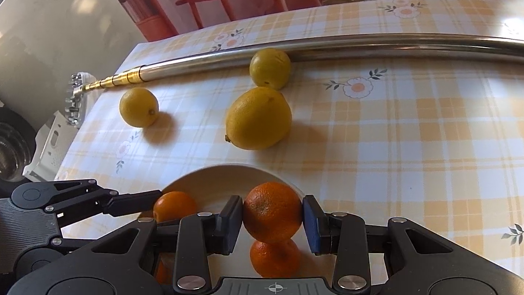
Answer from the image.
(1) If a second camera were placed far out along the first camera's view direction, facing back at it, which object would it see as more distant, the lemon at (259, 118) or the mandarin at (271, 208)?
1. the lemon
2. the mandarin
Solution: 2. the mandarin
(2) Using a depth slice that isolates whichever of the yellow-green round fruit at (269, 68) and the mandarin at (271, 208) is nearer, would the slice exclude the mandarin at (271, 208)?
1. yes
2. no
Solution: 2. no
